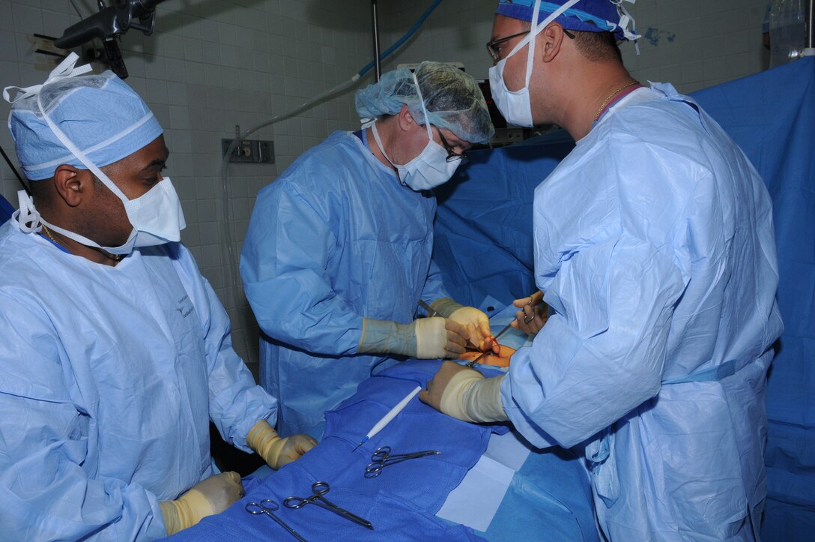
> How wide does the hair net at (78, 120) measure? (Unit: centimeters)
About 21.1cm, judging by the image.
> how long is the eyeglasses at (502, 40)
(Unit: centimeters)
That's around 14.3cm.
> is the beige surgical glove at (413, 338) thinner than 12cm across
Yes.
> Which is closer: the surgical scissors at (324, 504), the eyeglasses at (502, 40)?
That's the surgical scissors.
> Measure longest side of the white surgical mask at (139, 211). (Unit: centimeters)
26.7cm.
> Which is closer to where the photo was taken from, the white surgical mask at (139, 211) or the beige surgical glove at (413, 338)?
Pretty sure it's the white surgical mask.
